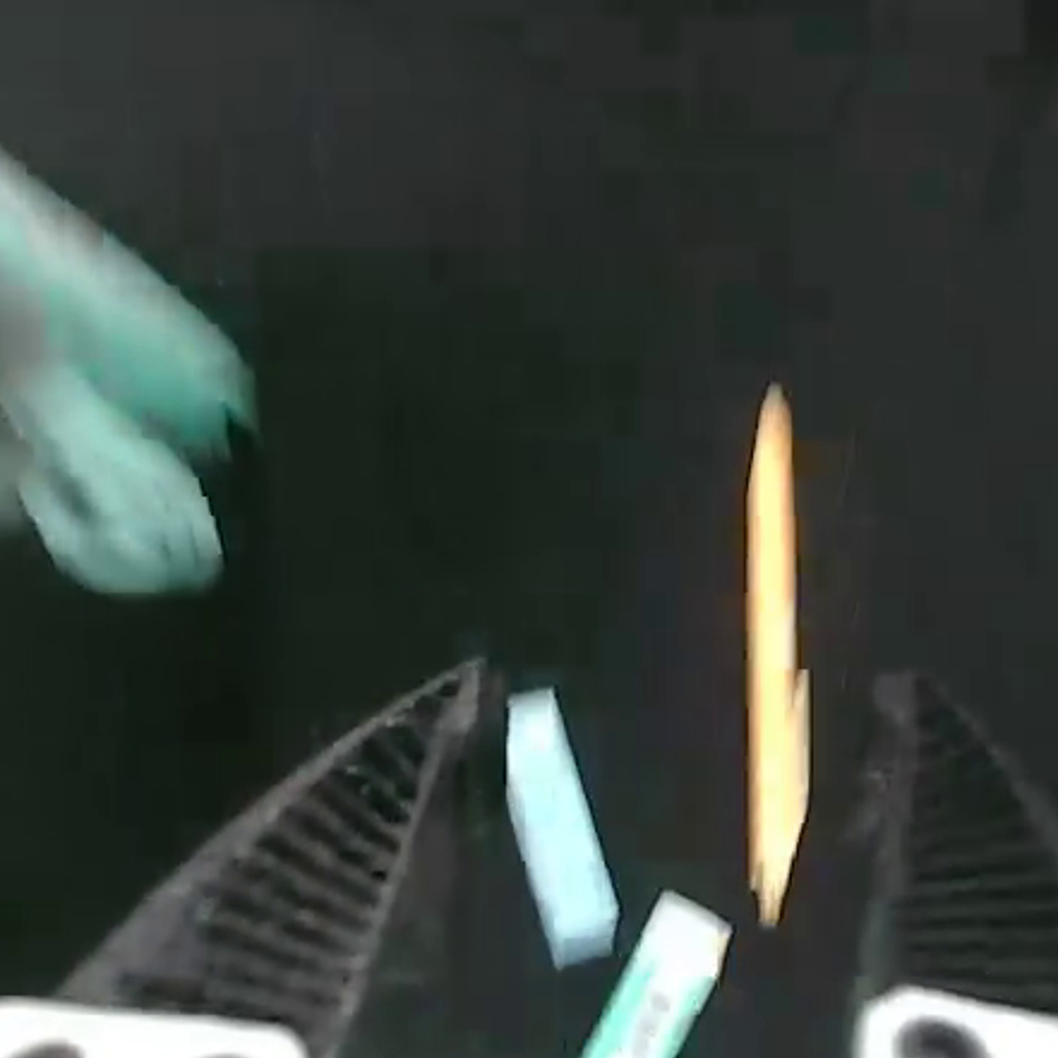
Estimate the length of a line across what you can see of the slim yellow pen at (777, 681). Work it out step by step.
True size ≈ 15.8 cm
Edges: (777, 385), (777, 922)
Size in the image = 922 − 385 = 537 px
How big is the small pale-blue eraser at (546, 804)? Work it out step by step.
True size ≈ 7.1 cm
Edges: (514, 693), (592, 958)
Size in the image = √((592 − 514)² + (958 − 693)²) = 276 px
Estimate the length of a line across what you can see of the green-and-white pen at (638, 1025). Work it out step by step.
True size ≈ 2.2 cm
Edges: (604, 1008), (682, 1047)
Size in the image = √((682 − 604)² + (1047 − 1008)²) = 87 px
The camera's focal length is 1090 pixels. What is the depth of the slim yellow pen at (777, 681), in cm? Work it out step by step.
Distance from the camera = focal length × true size / size in the image = 1090 × 15.8 / 537 = 32.1 cm
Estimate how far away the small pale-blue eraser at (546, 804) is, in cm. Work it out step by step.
Distance from the camera = focal length × true size / size in the image = 1090 × 7.1 / 276 = 28.0 cm
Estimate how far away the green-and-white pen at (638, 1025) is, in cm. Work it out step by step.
Distance from the camera = focal length × true size / size in the image = 1090 × 2.2 / 87 = 27.6 cm
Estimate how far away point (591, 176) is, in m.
0.35
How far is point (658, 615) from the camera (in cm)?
31.1
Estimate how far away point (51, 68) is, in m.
0.33
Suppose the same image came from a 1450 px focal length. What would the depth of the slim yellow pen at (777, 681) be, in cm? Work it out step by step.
Distance from the camera = focal length × true size / size in the image = 1450 × 15.8 / 537 = 42.7 cm
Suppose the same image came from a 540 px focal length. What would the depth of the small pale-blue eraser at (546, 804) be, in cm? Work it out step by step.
Distance from the camera = focal length × true size / size in the image = 540 × 7.1 / 276 = 13.9 cm
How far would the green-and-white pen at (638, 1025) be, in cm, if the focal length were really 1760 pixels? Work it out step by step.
Distance from the camera = focal length × true size / size in the image = 1760 × 2.2 / 87 = 44.5 cm
